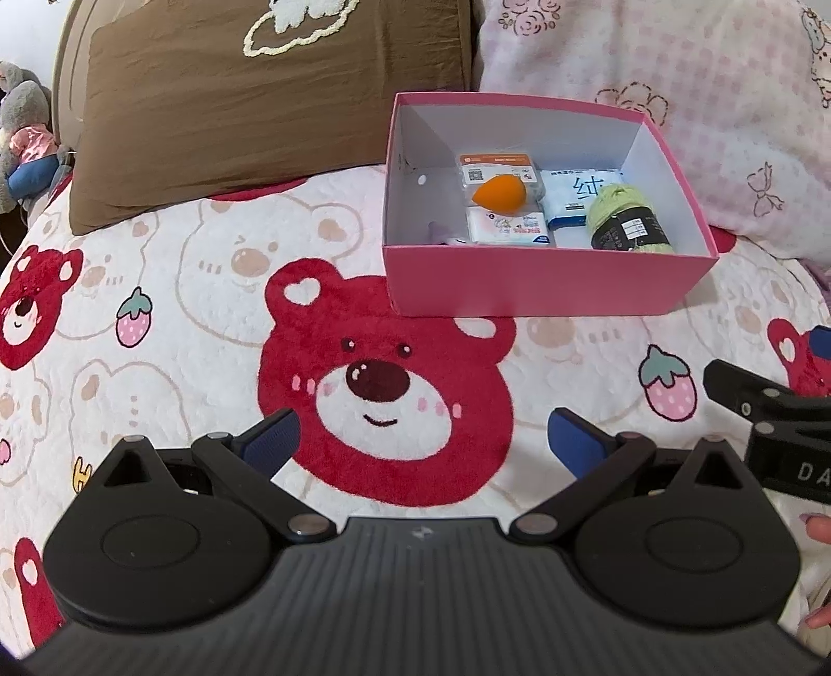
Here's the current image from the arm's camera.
<question>I'd like to know the width of the orange sponge at column 500, row 191. Tell me briefly.</question>
<answer>About 1.8in.</answer>
<question>Along the viewing direction, how far away is the orange sponge at column 500, row 191? Tell me briefly.</question>
<answer>Maybe 14.0in.</answer>
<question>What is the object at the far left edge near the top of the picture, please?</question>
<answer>A grey plush toy</answer>
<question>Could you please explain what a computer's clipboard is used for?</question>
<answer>It temporarily holds copied or cut content so it can be pasted elsewhere.</answer>
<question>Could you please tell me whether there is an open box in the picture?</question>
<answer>Yes, there is.</answer>
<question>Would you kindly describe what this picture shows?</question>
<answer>A gripper is held over a bed with a bear-patterned cover, where an open pink box holding a few small items sits in front of two pillows.</answer>
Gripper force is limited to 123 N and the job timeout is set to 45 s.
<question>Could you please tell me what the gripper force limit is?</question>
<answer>123 N</answer>
